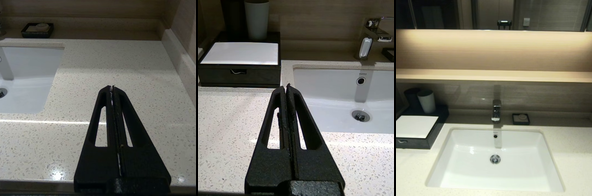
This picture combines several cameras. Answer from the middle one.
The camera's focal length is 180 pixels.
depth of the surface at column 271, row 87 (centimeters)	48.5
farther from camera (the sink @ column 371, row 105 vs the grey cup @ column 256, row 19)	sink
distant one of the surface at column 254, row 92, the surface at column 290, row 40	surface at column 290, row 40
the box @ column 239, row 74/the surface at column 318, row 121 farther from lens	surface at column 318, row 121
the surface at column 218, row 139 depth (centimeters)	33.4
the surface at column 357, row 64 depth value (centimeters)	64.5
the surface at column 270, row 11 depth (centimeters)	62.1
